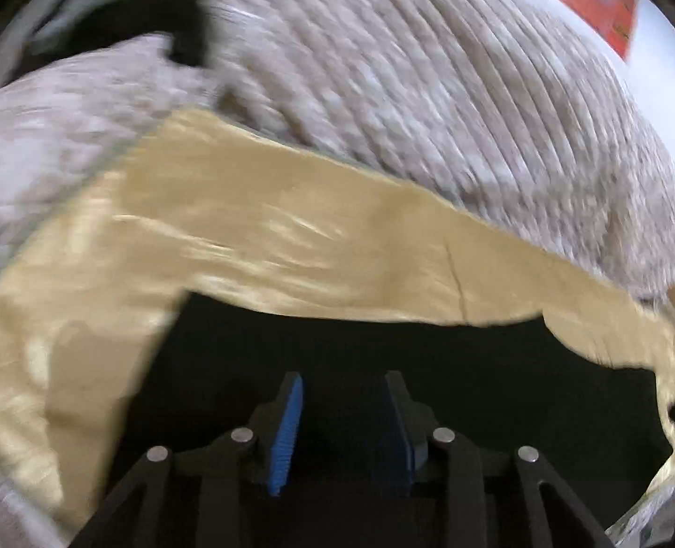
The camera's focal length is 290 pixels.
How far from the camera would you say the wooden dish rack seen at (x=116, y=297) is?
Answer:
Not in frame.
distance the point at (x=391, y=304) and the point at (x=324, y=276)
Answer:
6.2cm.
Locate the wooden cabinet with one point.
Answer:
Wooden cabinet not found.
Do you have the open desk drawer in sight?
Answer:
No.
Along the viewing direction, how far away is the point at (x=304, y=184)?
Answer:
33.3cm.
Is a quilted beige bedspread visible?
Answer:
Yes.
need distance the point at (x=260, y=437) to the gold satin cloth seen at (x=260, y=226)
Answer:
21.5cm.
